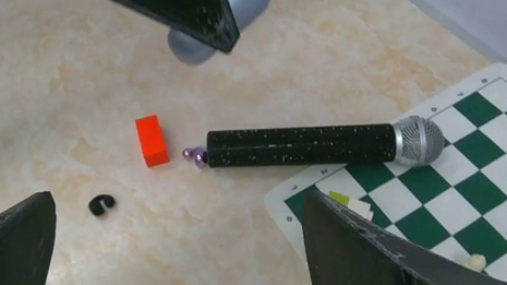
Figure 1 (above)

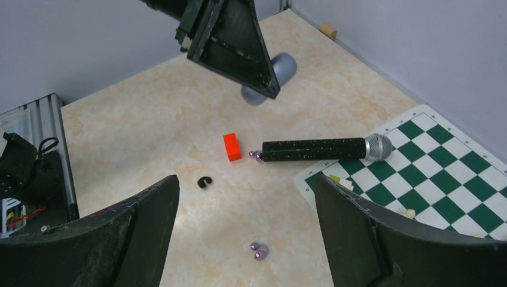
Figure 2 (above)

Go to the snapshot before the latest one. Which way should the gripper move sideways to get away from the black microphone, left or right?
Left
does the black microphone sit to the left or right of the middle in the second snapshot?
Right
